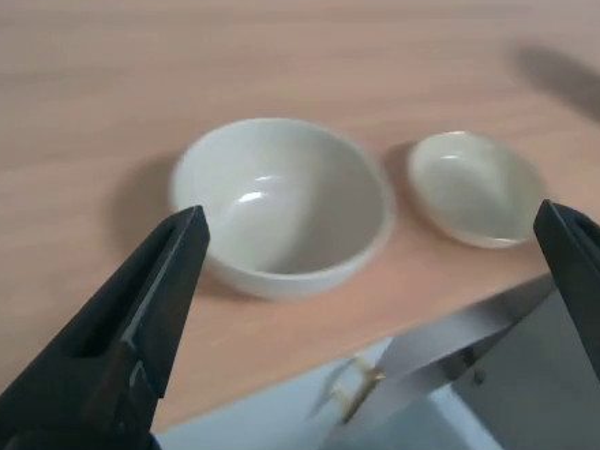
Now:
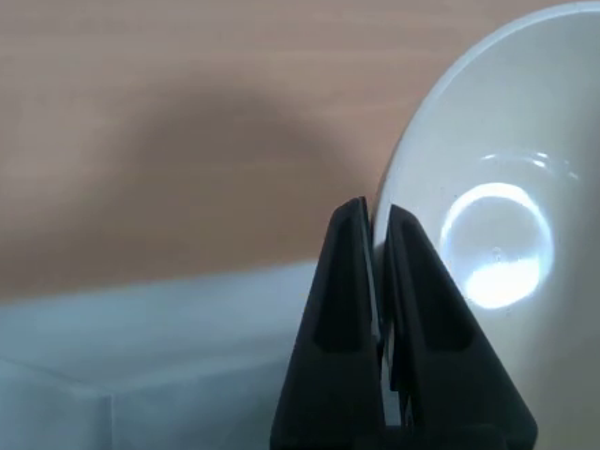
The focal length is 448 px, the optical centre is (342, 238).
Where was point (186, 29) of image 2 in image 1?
[115, 211]
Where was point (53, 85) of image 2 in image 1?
out of view
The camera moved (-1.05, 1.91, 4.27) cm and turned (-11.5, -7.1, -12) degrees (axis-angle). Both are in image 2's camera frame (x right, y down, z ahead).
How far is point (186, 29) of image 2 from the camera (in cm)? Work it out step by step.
Same point in image 1: (115, 211)
Lens distortion: small
Without the rotation = (115, 211) rotated by (11.5, 7.1, 12) degrees = (192, 82)
Disparity in y = 82 - 29 = 53 px
Pixels from centre = 82 - 238 = -156 px
Depth = (focal length · move down - pixels from centre · move ahead) / disparity = (448 · 1.91 - (-156) · 4.27) / 53 = (855.68 - (-666.12)) / 53 = 1521.8 / 53 = 28.7 cm
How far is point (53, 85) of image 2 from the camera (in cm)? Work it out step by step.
Same point in image 1: out of view, so can't triangulate
Depth ≈ 23.7 cm
